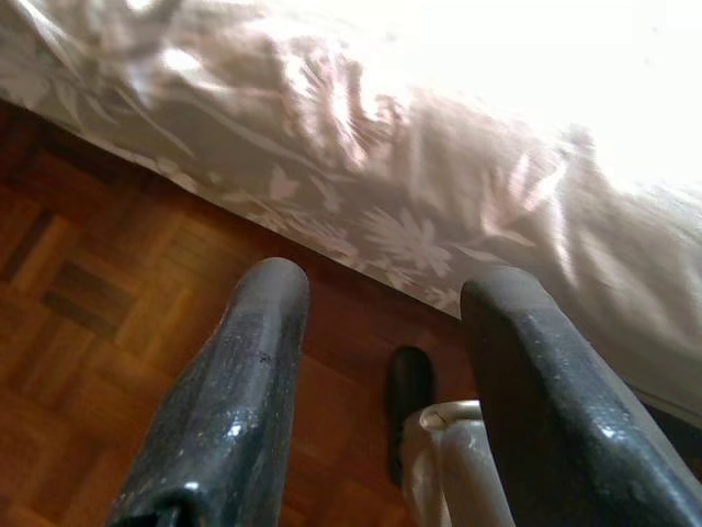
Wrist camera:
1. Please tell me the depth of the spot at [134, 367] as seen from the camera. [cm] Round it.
About 69 cm
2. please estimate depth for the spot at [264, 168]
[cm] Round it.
About 34 cm
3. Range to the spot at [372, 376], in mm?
About 695 mm
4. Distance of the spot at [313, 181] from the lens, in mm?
About 327 mm
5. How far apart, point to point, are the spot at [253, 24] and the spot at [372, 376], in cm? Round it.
About 53 cm
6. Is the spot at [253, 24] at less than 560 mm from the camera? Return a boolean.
True
